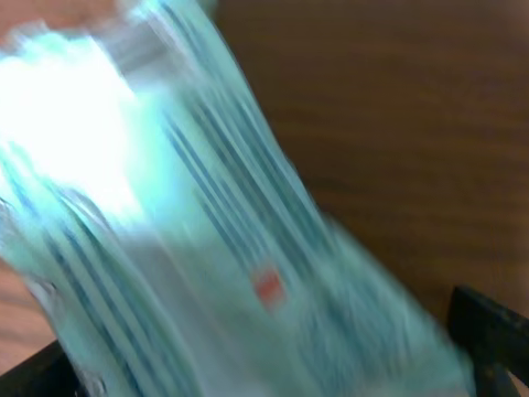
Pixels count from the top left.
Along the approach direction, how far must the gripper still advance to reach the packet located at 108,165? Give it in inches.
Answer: Roughly 0.3in
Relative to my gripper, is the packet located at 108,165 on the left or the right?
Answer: Left
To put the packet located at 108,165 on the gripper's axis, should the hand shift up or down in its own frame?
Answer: Up
